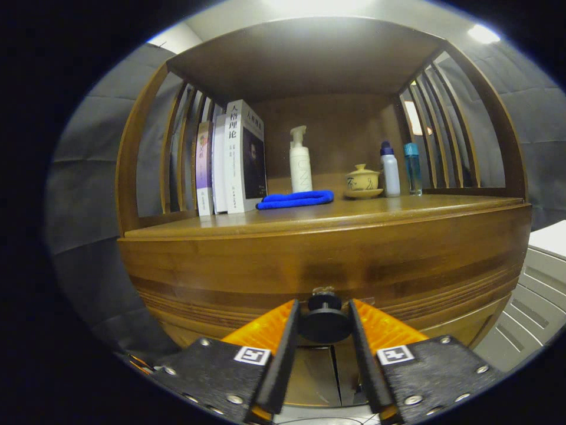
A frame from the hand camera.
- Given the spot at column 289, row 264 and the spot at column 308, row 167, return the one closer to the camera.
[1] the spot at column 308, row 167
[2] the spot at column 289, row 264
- [2]
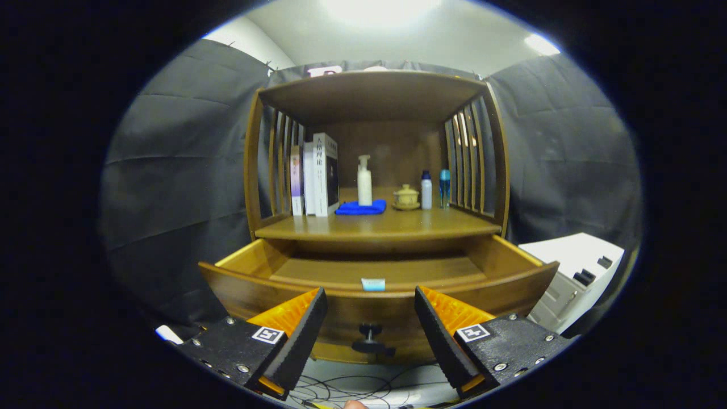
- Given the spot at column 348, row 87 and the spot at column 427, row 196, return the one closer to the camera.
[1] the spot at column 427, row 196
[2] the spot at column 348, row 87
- [2]
